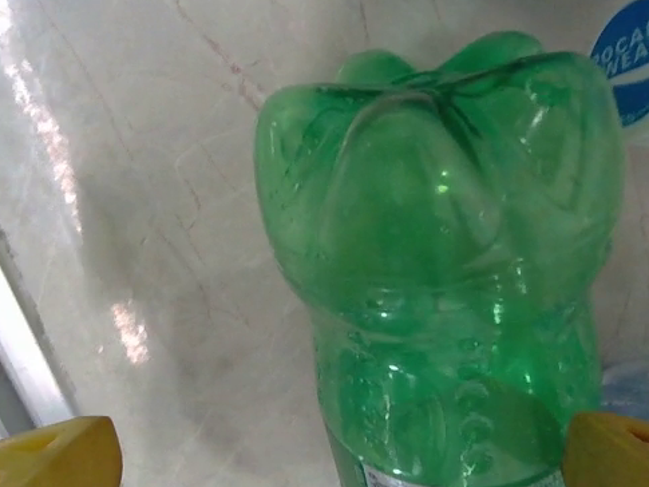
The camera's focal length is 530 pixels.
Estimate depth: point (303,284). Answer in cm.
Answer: Approximately 8.6 cm.
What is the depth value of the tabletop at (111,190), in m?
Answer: Approximately 0.120 m.
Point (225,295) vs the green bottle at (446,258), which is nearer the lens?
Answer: The green bottle at (446,258).
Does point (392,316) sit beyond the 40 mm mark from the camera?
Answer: Yes.
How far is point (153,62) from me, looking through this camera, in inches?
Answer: Approximately 4.4 in.
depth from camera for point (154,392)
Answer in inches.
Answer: Approximately 5.5 in.
